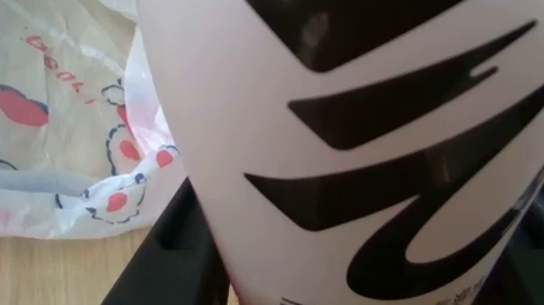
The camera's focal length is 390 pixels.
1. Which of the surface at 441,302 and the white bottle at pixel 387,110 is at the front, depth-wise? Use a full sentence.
Between the white bottle at pixel 387,110 and the surface at 441,302, the nearer to the camera turns out to be the white bottle at pixel 387,110.
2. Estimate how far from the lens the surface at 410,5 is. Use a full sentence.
The surface at 410,5 lies at roughly 4.1cm from the camera.
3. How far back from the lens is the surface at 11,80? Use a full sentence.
The surface at 11,80 lies at roughly 23.0cm from the camera.
